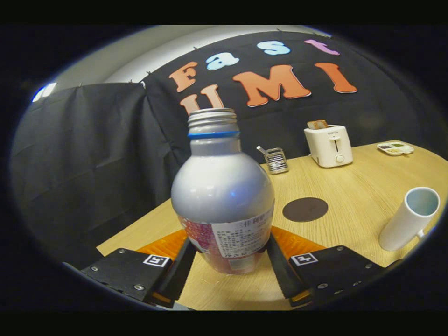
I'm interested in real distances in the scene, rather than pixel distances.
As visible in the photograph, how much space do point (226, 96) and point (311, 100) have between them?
456mm

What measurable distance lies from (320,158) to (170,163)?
3.022ft

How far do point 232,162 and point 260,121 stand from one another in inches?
29.73

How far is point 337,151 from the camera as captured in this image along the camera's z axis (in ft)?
1.261

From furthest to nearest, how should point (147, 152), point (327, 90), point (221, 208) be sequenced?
1. point (147, 152)
2. point (327, 90)
3. point (221, 208)

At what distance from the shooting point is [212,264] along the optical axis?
4.30 inches

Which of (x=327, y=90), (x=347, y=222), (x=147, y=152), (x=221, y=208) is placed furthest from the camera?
(x=147, y=152)

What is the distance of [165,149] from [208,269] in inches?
38.73

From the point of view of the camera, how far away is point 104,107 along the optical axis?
0.724 m

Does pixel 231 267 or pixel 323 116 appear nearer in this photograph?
pixel 231 267

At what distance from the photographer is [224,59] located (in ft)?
2.207

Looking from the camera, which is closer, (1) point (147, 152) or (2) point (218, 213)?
(2) point (218, 213)

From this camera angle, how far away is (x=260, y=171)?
0.302 ft

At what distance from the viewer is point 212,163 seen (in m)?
0.084

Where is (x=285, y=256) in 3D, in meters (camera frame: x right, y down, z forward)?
(0.040, 0.065, 0.077)

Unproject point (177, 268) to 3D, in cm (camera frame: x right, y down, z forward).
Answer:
(-2.9, 7.0, 7.1)

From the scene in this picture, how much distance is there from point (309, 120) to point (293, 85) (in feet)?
0.725

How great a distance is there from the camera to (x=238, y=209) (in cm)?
7.7

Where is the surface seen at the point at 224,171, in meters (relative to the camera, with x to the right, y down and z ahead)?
(0.000, 0.002, 0.082)

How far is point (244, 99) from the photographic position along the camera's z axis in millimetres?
743

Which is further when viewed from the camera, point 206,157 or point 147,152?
point 147,152

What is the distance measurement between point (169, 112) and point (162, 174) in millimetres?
492

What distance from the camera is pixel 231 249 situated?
0.088 metres
